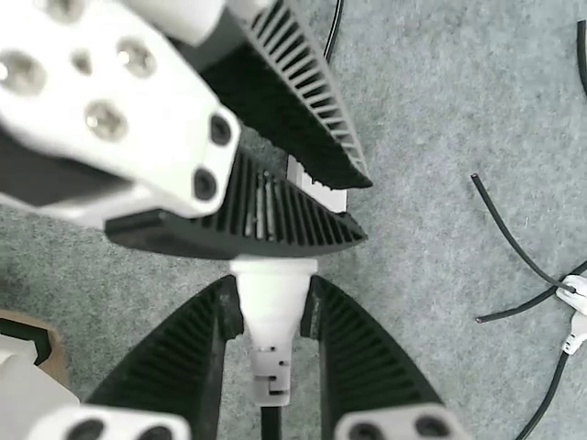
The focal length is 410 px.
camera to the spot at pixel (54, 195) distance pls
around 7.2 centimeters
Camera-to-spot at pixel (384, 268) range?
around 26.8 centimeters
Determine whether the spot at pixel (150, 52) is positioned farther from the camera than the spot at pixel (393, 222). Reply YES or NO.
NO
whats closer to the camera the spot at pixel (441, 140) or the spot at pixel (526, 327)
the spot at pixel (441, 140)
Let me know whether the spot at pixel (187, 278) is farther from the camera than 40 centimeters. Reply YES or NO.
NO
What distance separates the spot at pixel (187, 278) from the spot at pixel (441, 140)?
around 17.6 centimeters
